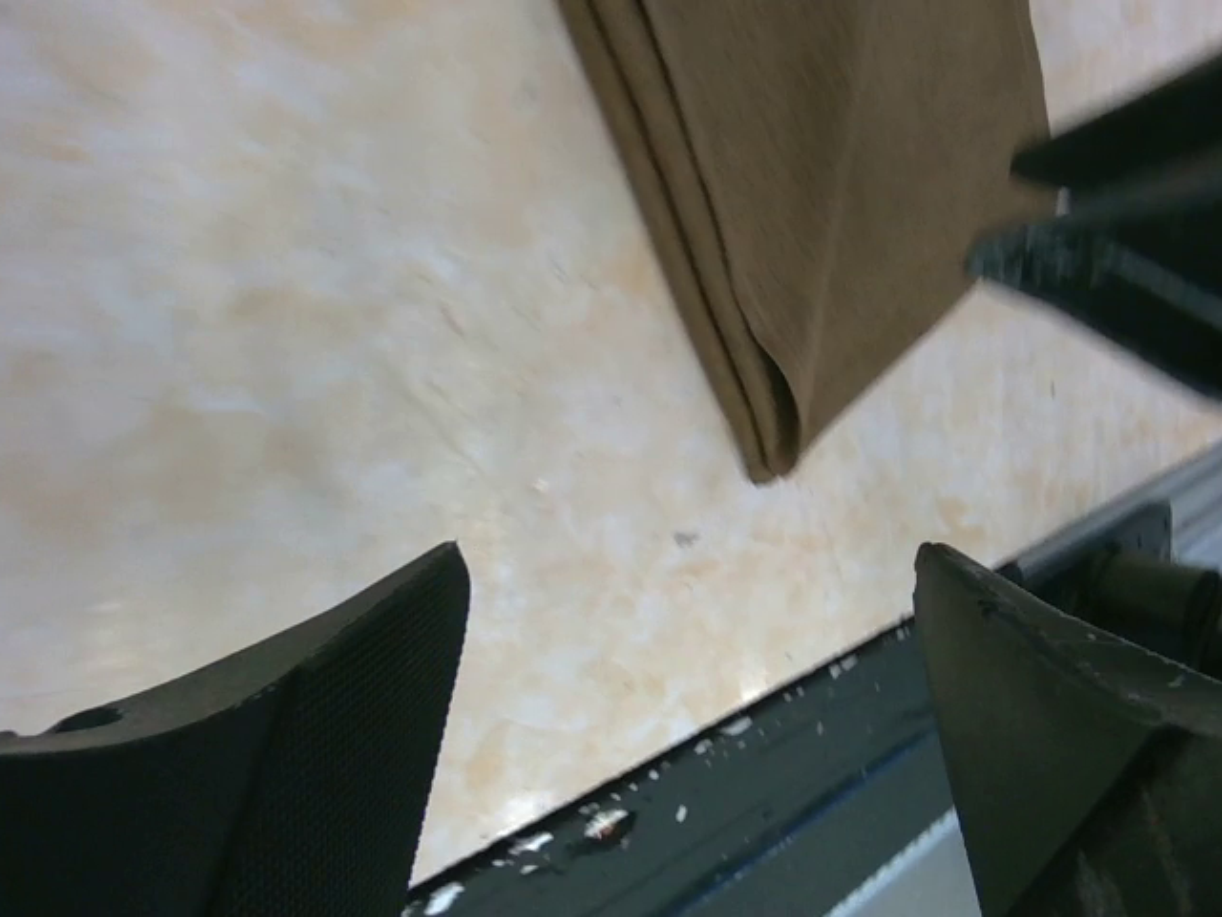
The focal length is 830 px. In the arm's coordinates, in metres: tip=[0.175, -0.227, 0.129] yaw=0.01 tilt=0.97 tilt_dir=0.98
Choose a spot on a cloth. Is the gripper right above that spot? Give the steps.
Cloth: pixel (821, 119)
Going straight down, the gripper lands at: (432, 486)
Gap right in the picture ≈ 0.156 m
Gap up in the picture ≈ 0.130 m
Picture right, in the arm's axes = (cos(yaw), sin(yaw)) = (cos(0.01), sin(0.01)) = (1.000, 0.010)
Picture up, in the arm's axes = (-sin(yaw), cos(yaw)) = (-0.010, 1.000)
Move = gap right * picture right + gap up * picture up = 0.156 * (1.000, 0.010) + 0.130 * (-0.010, 1.000) = (0.155, 0.132) m
Goal = tip + move = (0.175, -0.227) + (0.155, 0.132) = (0.330, -0.095) m
Length of the move = sqrt(0.155^2 + 0.132^2) = 0.204 m
Lined up (within 0.02 m)? 0.204 >= 0.02, so no
